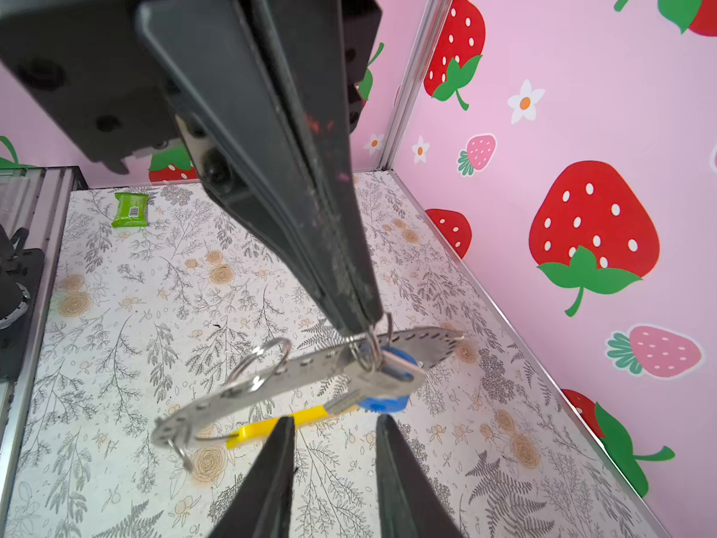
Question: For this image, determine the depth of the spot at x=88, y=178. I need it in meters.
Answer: The depth is 0.579 meters.

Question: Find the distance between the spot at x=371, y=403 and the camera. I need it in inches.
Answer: The spot at x=371, y=403 sits about 4.0 inches away.

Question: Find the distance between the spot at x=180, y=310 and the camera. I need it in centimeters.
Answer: 44.3 centimeters or so.

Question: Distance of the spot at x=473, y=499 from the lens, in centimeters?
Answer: Maybe 40.0 centimeters.

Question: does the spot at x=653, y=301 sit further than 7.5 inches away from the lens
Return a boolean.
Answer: true

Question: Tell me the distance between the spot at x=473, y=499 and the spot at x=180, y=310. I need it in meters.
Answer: My estimate is 0.472 meters.

